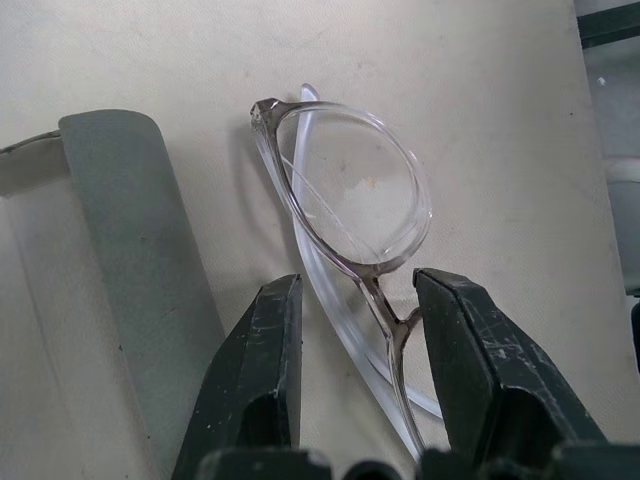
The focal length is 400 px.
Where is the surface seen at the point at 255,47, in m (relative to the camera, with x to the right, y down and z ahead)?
(-0.020, -0.061, 0.123)

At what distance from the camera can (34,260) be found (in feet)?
0.391

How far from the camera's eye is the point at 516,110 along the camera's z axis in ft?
0.383

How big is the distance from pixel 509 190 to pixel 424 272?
36 millimetres

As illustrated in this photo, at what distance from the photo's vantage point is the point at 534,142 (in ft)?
0.379

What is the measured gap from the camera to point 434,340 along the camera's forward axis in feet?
0.321

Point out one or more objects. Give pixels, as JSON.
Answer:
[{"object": "wire-rimmed glasses", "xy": [354, 200]}]

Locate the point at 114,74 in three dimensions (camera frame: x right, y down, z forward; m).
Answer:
(-0.065, -0.054, 0.124)

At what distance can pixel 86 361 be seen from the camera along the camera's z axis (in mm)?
116

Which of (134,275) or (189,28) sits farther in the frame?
(189,28)

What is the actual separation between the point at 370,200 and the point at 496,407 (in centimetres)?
6.9

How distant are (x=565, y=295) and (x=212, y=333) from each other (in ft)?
0.316

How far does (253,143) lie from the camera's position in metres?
0.122

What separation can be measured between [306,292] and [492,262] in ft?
0.174

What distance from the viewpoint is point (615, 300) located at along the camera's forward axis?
0.107 meters

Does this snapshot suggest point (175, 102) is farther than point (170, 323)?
Yes

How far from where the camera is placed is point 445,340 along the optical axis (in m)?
0.088
